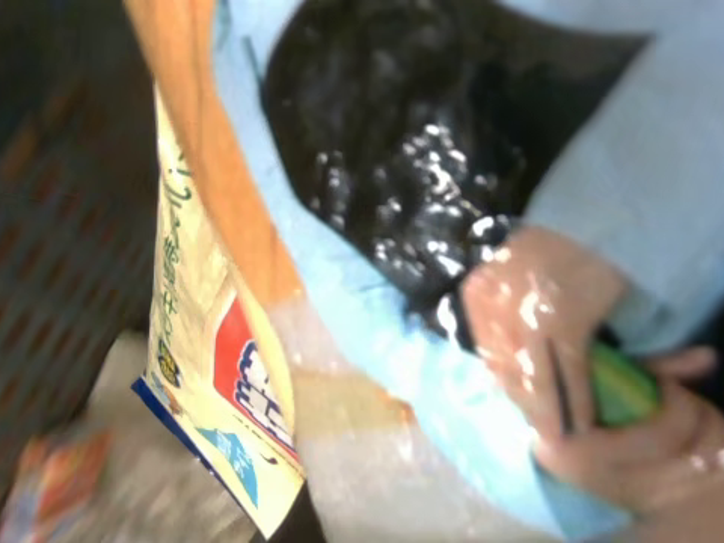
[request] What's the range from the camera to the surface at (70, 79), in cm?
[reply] It's roughly 23 centimetres from the lens.
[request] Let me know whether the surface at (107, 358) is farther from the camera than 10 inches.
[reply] Yes.
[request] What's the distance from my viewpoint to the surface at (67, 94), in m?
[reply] The surface at (67, 94) sits about 0.23 metres away.
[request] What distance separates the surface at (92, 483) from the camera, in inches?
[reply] Around 13 inches.
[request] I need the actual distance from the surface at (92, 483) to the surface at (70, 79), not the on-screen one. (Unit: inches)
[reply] About 10 inches.
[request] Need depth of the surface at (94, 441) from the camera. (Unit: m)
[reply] Somewhere near 0.34 metres.
